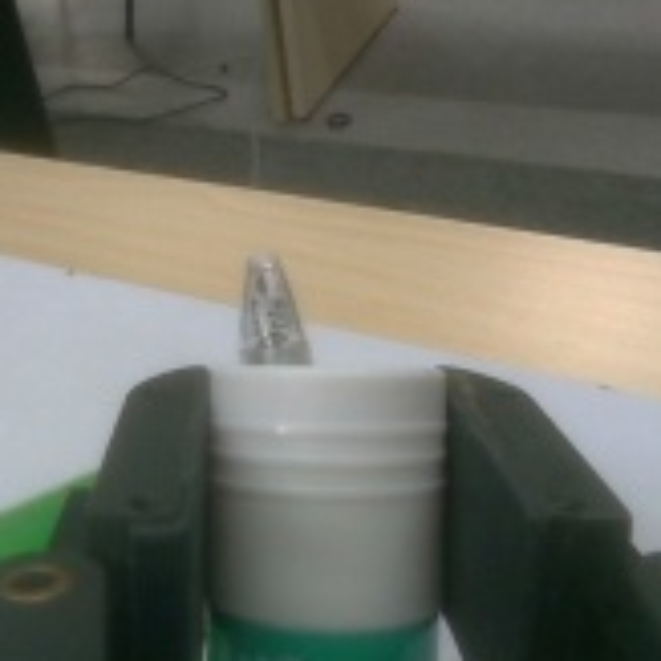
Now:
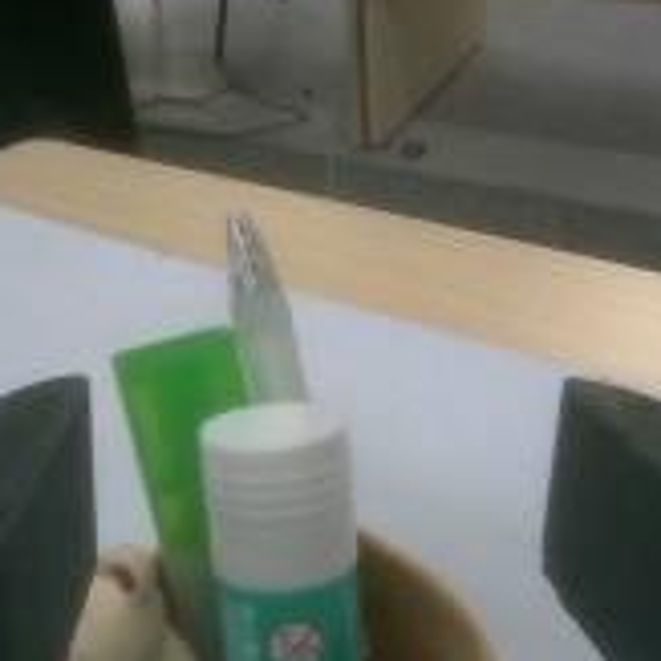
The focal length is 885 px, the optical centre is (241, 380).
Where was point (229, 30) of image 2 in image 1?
[137, 8]
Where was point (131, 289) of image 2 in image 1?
[37, 319]
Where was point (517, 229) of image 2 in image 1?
[451, 194]
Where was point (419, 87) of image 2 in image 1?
[340, 55]
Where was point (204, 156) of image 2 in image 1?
[124, 142]
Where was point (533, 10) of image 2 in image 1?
out of view
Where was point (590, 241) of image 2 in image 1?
[526, 201]
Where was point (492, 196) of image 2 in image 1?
[424, 163]
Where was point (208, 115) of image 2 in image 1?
[125, 99]
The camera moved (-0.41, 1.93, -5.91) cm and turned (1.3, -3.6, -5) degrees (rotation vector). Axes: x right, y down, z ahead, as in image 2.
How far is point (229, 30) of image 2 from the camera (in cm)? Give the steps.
In image 1: (137, 8)
Lens distortion: small
Without the rotation = (137, 8) rotated by (-1.3, 3.6, 5) degrees = (225, 28)
Parallax in x = 225 - 229 = -4 px, too small to triangulate
Depth by eye: about 238.1 cm
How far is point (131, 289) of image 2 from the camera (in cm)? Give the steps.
In image 1: (37, 319)
Lens distortion: small
Without the rotation = (37, 319) rotated by (-1.3, 3.6, 5) degrees = (100, 325)
Parallax in y = 325 - 289 = 36 px
Pixels from centre = 325 - 380 = -55 px
Depth = (focal length * move down - pixels from centre * move ahead) / parallax = (885 * 1.93 - (-55) * (-5.91)) / 36 = (1708.05 - 325.05) / 36 = 1383 / 36 = 38.4 cm
